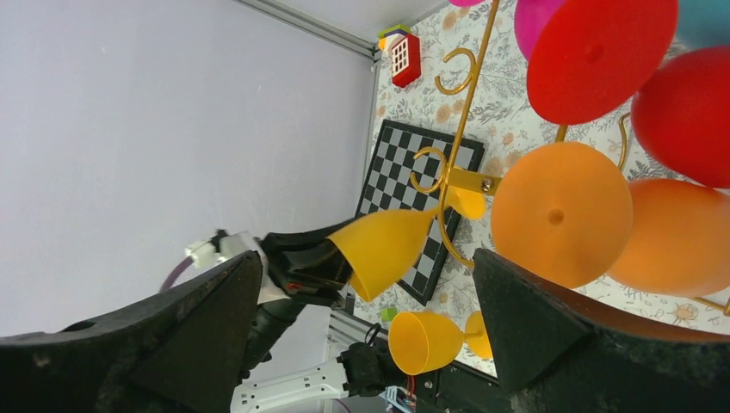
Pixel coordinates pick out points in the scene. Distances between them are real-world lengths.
- the point at x=190, y=27 → the point at x=548, y=323 length: 93.2 cm
- the point at x=190, y=27 depth estimate: 79.8 cm
- further back: the point at x=548, y=323 or the point at x=307, y=317: the point at x=307, y=317
- depth at the point at x=193, y=22: 80.0 cm
- the point at x=307, y=317 → the point at x=470, y=186 length: 81.9 cm
- 3D distance between the point at x=193, y=22 and the point at x=355, y=152: 48.6 cm
